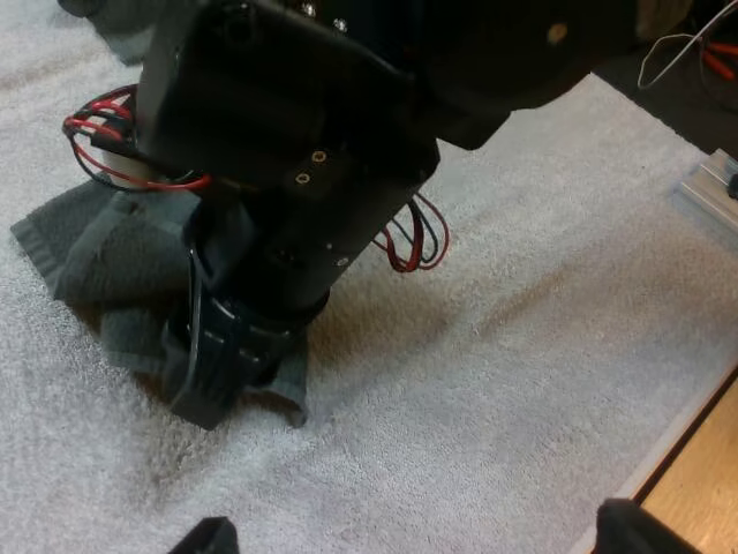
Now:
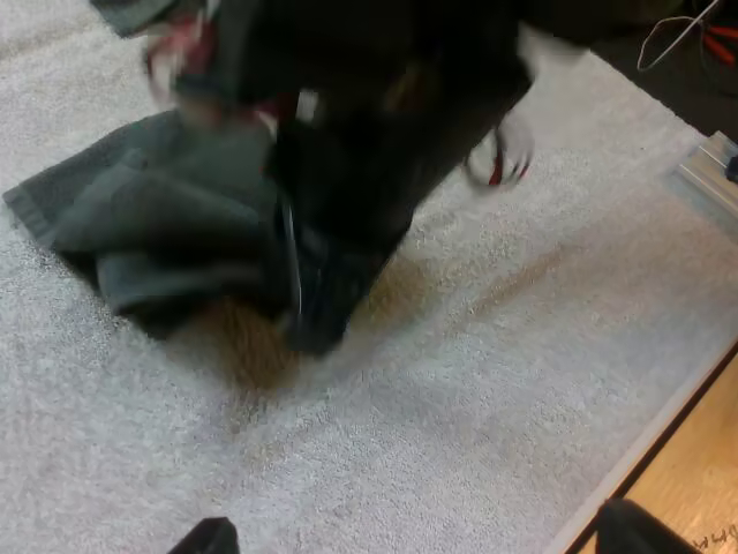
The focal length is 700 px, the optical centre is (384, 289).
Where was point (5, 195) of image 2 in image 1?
[13, 228]
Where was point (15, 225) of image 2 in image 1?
[24, 253]
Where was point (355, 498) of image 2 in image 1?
[362, 521]
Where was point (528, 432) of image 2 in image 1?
[535, 452]
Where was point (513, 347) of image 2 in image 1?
[518, 368]
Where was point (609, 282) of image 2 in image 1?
[613, 300]
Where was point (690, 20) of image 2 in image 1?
[689, 37]
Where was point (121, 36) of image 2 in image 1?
[127, 64]
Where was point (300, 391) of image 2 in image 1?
[306, 414]
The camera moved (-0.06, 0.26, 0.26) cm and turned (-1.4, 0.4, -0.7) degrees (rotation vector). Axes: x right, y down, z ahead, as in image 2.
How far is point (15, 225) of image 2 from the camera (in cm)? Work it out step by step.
Match in image 1: (24, 253)
Lens distortion: small
Without the rotation = (24, 253) rotated by (1.4, -0.4, 0.7) degrees = (18, 231)
Disparity in y = 231 - 225 = 6 px, too small to triangulate
Depth by eye ≈ 37.3 cm
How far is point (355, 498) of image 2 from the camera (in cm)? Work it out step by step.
Match in image 1: (362, 521)
Lens distortion: small
Without the rotation = (362, 521) rotated by (1.4, -0.4, 0.7) degrees = (355, 502)
Disparity in y = 502 - 498 = 4 px, too small to triangulate
Depth by eye ≈ 34.5 cm
